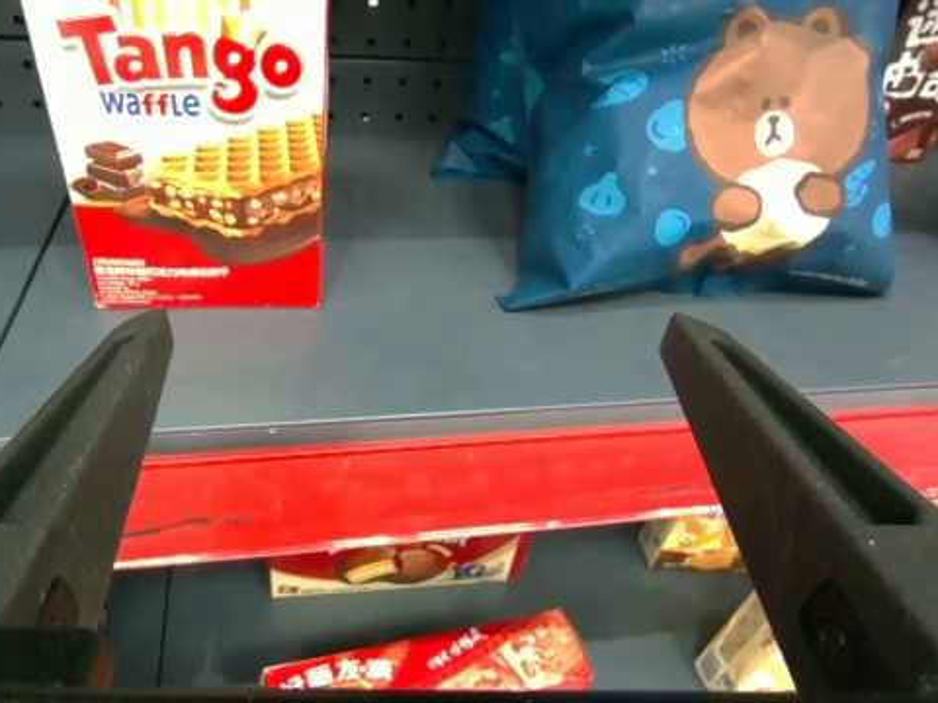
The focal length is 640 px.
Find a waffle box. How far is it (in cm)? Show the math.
Position in the image: (194, 147)
Opposite edges: (59, 154), (325, 154)
Size in the image = 325 − 59 = 266 px
Real size ≈ 9.7 cm
Distance from the camera = focal length × real size ÷ size in the image = 640 × 9.7 ÷ 266 = 23.3 cm
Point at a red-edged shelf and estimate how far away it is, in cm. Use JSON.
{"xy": [438, 479], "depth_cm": 23.3}
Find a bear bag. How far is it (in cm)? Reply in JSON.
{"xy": [692, 147], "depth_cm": 25.7}
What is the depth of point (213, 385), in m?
0.236
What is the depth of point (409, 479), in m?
0.231
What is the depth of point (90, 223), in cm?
24.6
